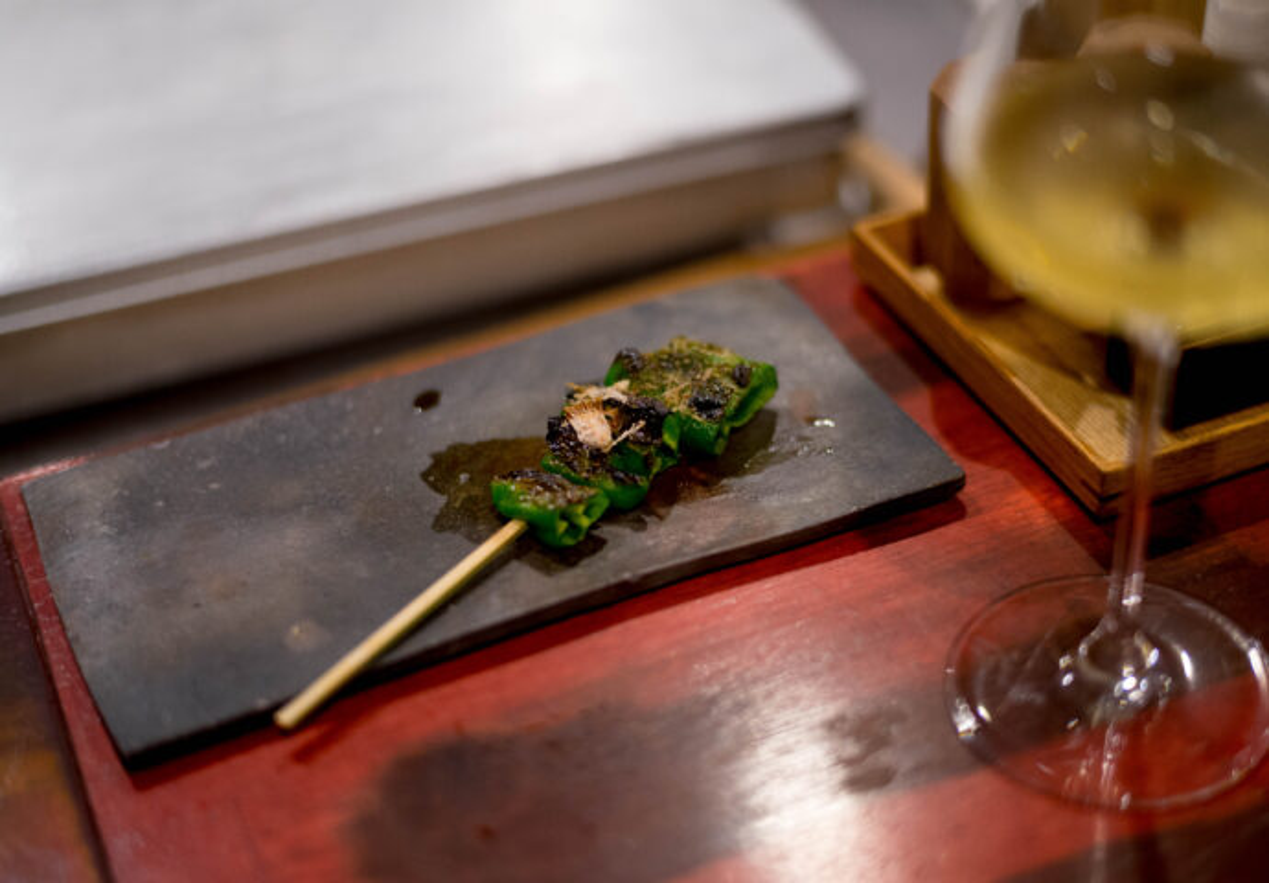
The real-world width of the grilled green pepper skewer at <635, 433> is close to 2.8 centimetres.
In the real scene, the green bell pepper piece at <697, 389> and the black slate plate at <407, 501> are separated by 8.3 centimetres, point to point.
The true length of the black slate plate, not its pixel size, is 22.4 centimetres.
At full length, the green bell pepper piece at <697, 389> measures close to 4.2 centimetres.
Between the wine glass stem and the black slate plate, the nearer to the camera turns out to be the wine glass stem.
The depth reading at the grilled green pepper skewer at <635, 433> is 49.0 centimetres.
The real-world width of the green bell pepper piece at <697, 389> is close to 2.9 centimetres.
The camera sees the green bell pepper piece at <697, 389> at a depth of 50.3 centimetres.
